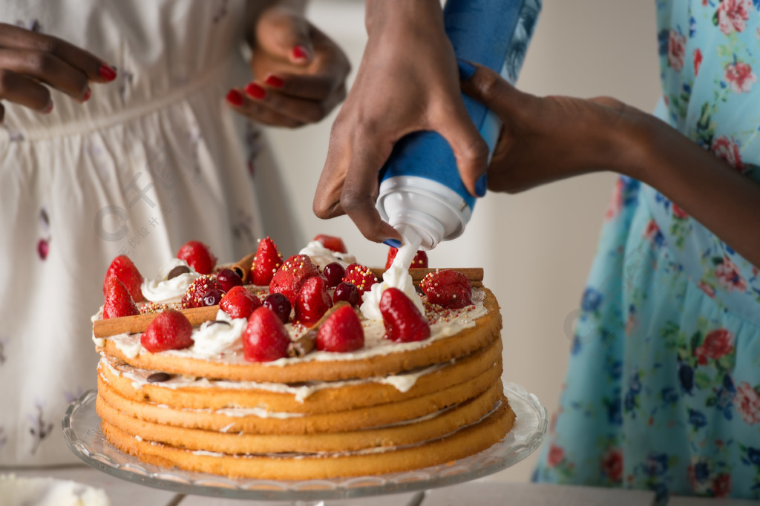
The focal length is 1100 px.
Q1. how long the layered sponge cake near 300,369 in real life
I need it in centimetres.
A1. Approx. 23.8 centimetres

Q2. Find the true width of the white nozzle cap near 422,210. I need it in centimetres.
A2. Approx. 5.4 centimetres

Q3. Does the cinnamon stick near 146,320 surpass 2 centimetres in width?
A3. No

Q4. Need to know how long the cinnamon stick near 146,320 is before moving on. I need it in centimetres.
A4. Approx. 8.0 centimetres

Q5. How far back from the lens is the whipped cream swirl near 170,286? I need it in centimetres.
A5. Approx. 77.2 centimetres

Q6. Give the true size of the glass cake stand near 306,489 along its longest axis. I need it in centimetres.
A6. Approx. 26.2 centimetres

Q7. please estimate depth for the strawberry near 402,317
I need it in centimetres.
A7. Approx. 64.9 centimetres

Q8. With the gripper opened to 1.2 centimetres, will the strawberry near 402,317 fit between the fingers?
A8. No

